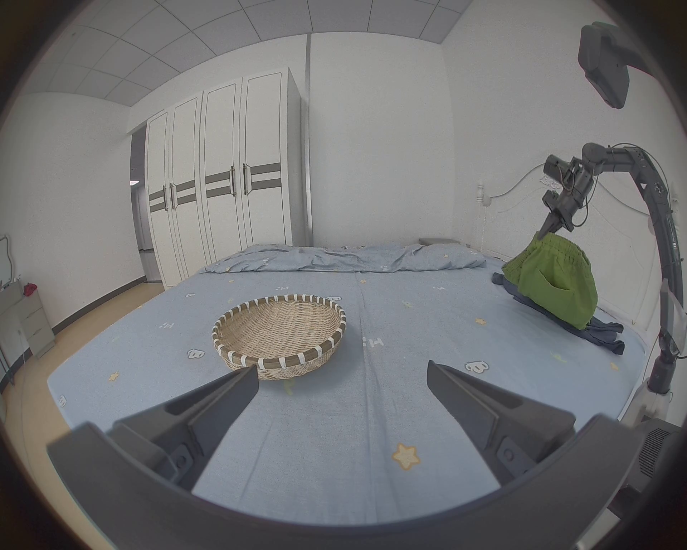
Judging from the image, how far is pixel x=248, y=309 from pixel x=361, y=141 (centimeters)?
188.1 centimeters
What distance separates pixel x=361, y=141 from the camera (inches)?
62.9 inches
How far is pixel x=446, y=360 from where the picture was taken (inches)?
13.0 inches
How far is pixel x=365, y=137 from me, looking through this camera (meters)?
1.585 meters
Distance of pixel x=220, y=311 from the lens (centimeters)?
53.1 centimeters
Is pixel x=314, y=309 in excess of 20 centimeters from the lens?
Yes
